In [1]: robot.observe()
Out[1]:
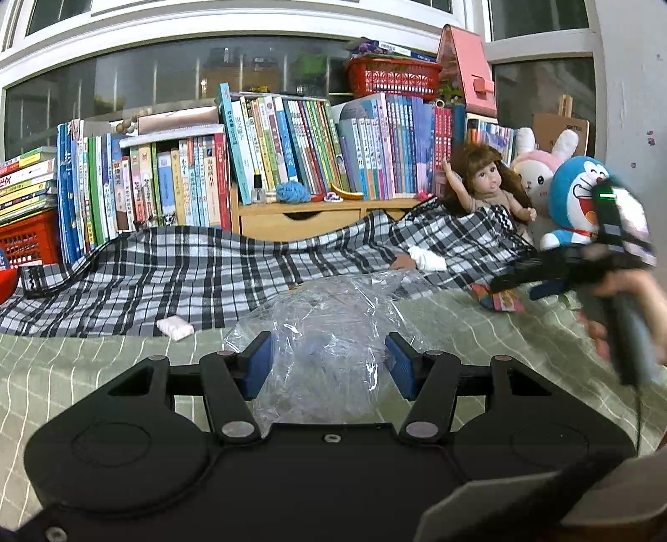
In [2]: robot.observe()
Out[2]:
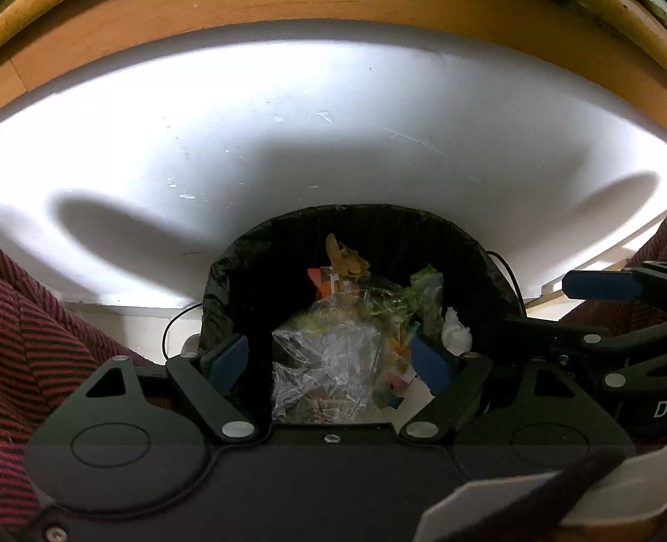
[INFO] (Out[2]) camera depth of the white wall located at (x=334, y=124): 192 millimetres
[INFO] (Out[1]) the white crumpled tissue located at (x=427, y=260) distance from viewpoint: 486 millimetres
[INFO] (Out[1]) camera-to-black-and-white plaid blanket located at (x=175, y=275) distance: 468 millimetres
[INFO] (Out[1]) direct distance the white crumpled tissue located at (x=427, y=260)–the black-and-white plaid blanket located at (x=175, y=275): 406 millimetres
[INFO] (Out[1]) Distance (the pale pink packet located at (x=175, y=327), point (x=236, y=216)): 279 millimetres
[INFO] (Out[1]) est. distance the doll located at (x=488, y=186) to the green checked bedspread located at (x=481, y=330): 344 millimetres
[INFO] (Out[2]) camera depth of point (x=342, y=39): 130 millimetres
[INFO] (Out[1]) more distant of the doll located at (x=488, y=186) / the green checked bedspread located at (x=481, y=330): The doll
